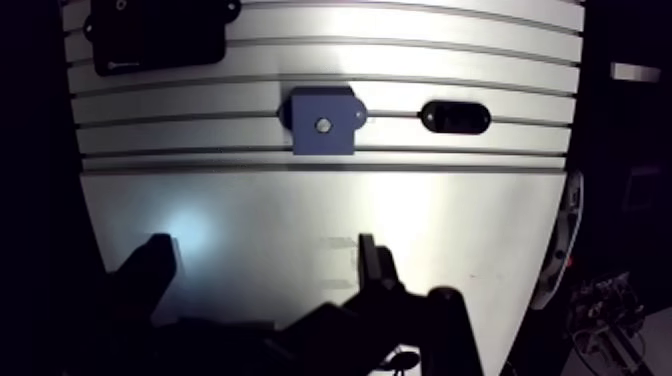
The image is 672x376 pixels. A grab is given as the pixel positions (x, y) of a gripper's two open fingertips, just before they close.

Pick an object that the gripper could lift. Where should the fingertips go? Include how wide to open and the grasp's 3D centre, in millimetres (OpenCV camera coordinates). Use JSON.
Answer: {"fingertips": [[449, 144], [476, 93]], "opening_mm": 83, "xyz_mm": [183, -111, 508]}

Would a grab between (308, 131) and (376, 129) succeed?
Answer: No

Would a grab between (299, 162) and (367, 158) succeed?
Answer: No

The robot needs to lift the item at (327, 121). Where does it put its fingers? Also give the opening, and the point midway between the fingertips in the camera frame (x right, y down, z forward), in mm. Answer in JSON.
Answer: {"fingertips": [[288, 120], [359, 120]], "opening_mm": 90, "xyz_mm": [-10, -98, 476]}

